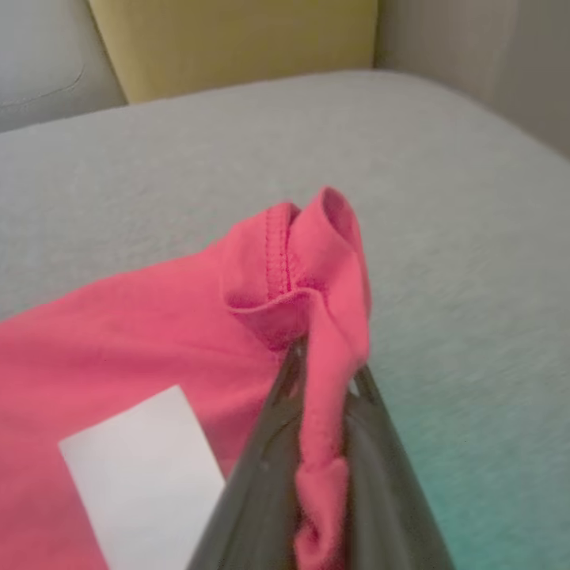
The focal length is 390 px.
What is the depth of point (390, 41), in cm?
47.0
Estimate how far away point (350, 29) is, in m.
0.455
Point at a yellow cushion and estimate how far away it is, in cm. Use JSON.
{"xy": [189, 46], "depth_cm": 39.6}
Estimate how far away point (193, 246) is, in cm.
19.4
